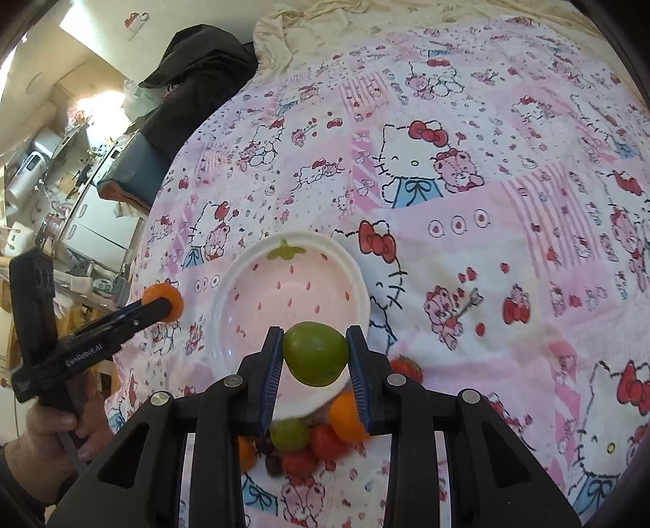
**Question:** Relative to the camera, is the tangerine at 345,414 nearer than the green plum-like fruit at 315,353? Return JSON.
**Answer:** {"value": false}

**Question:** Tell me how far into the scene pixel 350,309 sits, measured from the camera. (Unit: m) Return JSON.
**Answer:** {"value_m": 0.227}

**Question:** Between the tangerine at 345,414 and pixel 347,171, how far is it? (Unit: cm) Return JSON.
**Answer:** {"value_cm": 25.9}

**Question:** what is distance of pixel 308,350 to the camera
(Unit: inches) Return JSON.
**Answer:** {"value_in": 4.0}

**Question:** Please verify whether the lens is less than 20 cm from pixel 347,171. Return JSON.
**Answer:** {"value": false}

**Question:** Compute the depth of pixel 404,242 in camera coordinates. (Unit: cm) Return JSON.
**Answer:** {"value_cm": 21.0}

